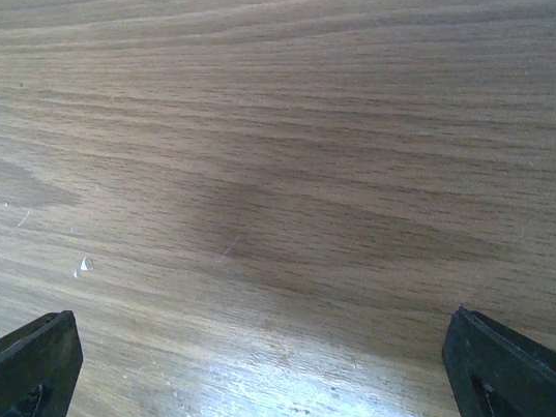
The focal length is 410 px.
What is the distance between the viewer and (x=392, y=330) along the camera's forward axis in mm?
106

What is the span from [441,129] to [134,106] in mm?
97

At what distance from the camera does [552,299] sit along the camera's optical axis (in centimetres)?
9.3

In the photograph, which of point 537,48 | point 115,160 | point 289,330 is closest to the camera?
point 537,48

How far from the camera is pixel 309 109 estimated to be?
113mm

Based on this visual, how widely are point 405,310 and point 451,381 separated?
1.9cm

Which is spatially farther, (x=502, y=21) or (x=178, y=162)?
(x=178, y=162)

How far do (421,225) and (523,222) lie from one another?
0.072 ft

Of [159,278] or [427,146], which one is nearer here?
[427,146]

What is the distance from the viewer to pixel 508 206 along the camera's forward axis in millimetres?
96

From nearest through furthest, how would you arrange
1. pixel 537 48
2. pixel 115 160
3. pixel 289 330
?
pixel 537 48, pixel 289 330, pixel 115 160

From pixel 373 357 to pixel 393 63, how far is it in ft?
0.252

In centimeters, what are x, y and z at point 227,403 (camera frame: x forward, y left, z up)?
(12.4, 1.6, -5.9)

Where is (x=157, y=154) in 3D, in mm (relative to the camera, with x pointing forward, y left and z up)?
(132, 40, 18)

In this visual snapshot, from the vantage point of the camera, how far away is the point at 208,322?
0.126 m

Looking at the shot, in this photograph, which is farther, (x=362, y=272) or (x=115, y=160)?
(x=115, y=160)

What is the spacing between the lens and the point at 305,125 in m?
0.113

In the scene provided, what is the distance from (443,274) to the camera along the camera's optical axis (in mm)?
101

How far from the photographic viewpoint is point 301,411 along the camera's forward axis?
0.380 feet

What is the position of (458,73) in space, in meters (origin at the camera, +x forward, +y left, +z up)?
(0.099, -0.044, 0.033)

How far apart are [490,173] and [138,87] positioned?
110 mm

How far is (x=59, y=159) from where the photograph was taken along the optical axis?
0.488 ft

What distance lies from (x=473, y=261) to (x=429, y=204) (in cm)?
1.7
